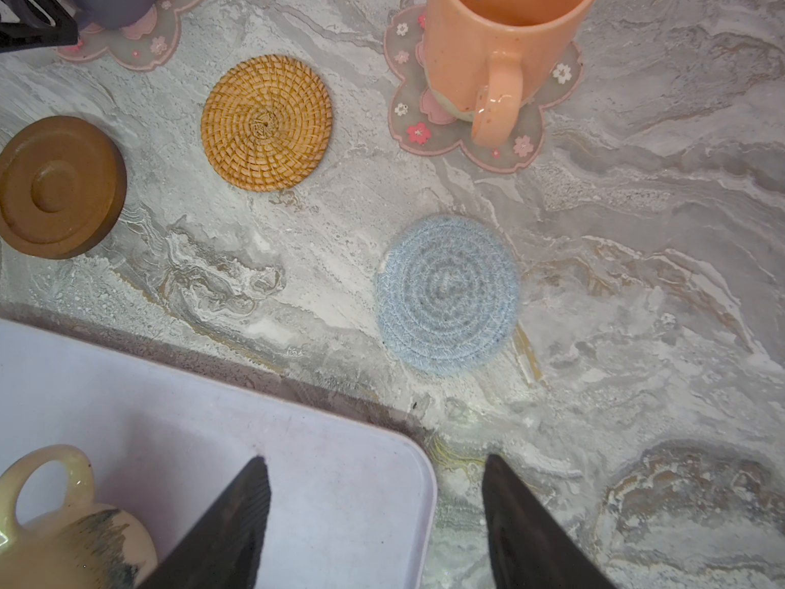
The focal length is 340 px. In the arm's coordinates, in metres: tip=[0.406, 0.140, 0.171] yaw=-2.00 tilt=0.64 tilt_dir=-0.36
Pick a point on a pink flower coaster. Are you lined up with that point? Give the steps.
Pink flower coaster: at (141, 41)
Where the gripper would land if it went straight down: (383, 396)
Gap right in the image ≈ -0.209 m
Gap up in the image ≈ 0.272 m
Image right, in the arm's axes = (cos(yaw), sin(yaw)) = (cos(-2.00), sin(-2.00)) = (-0.416, -0.909)
Image up, in the arm's axes = (-sin(yaw), cos(yaw)) = (0.909, -0.416)
Move = gap right × image right + gap up × image up = -0.209 × (-0.416, -0.909) + 0.272 × (0.909, -0.416) = (0.334, 0.077) m
Target = tip + move = (0.406, 0.140) + (0.334, 0.077) = (0.740, 0.217) m
Distance to move = √(0.334² + 0.077²) = 0.343 m
Lined up (within 0.02 m)? 0.343 ≥ 0.02, so no
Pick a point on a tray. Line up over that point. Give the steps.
Tray: at (146, 405)
Where the gripper would land if it went straight down: (383, 396)
Gap right in the image ≈ -0.177 m
Gap up in the image ≈ -0.010 m
Image right, in the arm's axes = (cos(yaw), sin(yaw)) = (cos(-2.00), sin(-2.00)) = (-0.416, -0.909)
Image up, in the arm's axes = (-sin(yaw), cos(yaw)) = (0.909, -0.416)
Move = gap right × image right + gap up × image up = -0.177 × (-0.416, -0.909) + (-0.010) × (0.909, -0.416) = (0.065, 0.165) m
Target = tip + move = (0.406, 0.140) + (0.065, 0.165) = (0.471, 0.305) m
Distance to move = √(0.065² + 0.165²) = 0.177 m
Lined up already (within 0.02 m)? 0.177 ≥ 0.02, so no
